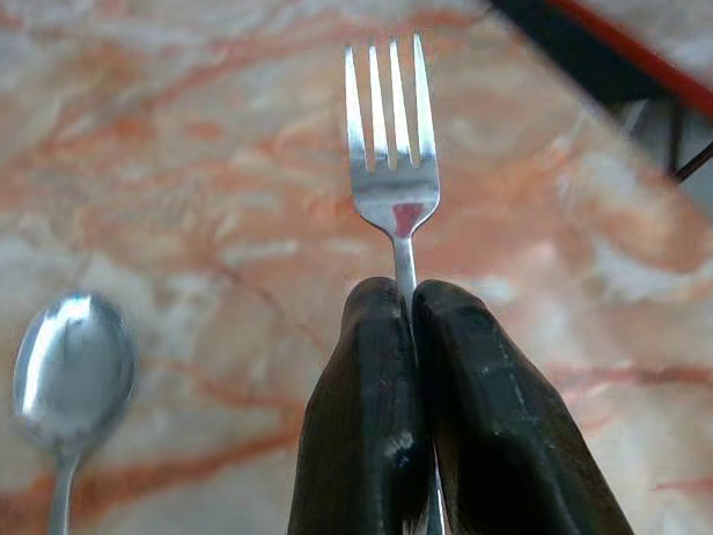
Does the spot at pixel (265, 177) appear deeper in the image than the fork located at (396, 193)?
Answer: Yes
